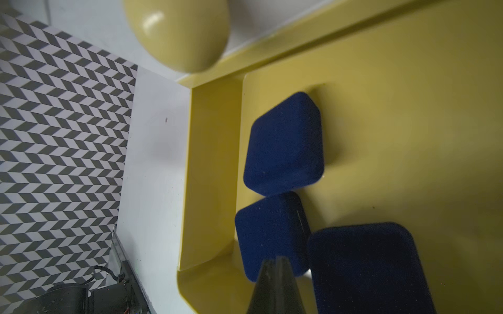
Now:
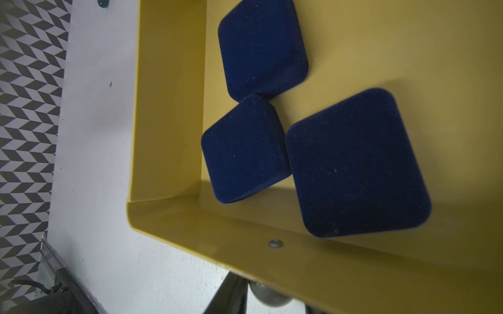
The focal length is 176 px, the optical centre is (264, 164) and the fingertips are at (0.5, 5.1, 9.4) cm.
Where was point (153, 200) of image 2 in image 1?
[196, 265]
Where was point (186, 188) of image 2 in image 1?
[222, 248]
